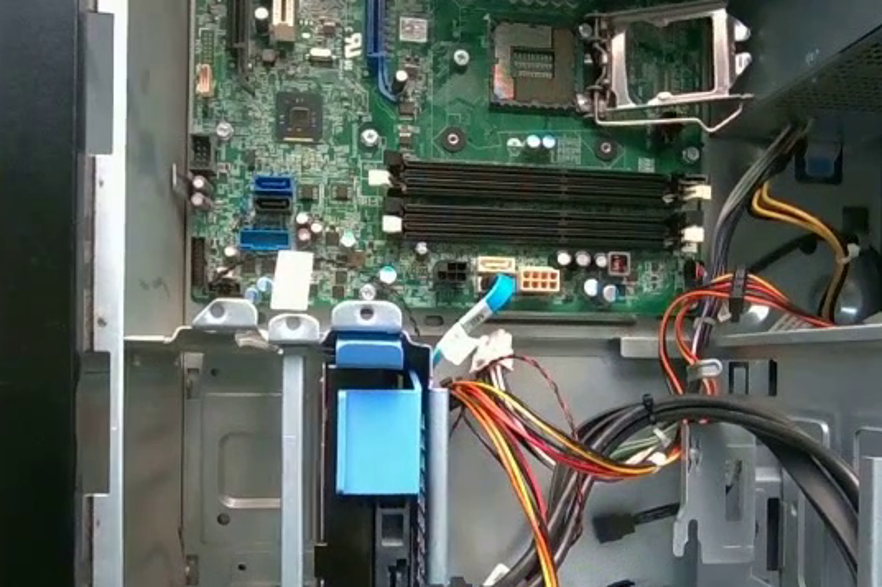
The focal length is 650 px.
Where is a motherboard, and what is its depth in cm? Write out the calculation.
Location: (390, 124)
Edges: (191, 139), (701, 139)
Apparent size = 701 − 191 = 510 px
Real size ≈ 24.0 cm
Depth = focal length × real size / apparent size = 650 × 24.0 / 510 = 30.6 cm
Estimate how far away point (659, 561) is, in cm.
33.2
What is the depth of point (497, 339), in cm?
30.6
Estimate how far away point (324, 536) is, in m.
0.164
